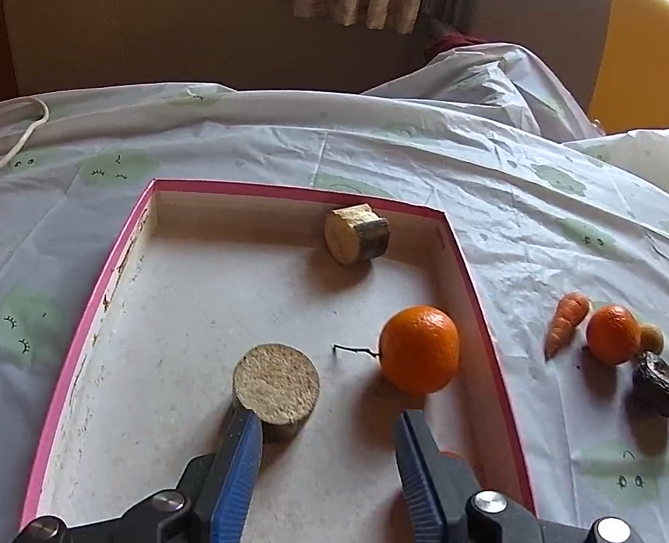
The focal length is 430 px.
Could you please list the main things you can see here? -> I can see a shallow tray holding an orange fruit and two cut pieces that look like wood or cork, with a carrot, another orange fruit and a dark wrinkled item beside it on a patterned cloth.
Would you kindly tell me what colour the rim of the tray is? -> The rim of the tray is pink.
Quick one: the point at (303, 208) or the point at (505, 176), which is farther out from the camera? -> the point at (505, 176)
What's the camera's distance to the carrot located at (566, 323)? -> 234 mm
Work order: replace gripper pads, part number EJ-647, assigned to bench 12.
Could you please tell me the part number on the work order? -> The part number is EJ-647.
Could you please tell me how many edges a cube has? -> A cube has twelve edges.
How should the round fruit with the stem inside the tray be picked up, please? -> Gently, without squeezing or snagging the stem.
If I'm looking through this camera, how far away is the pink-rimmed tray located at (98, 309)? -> 175 mm
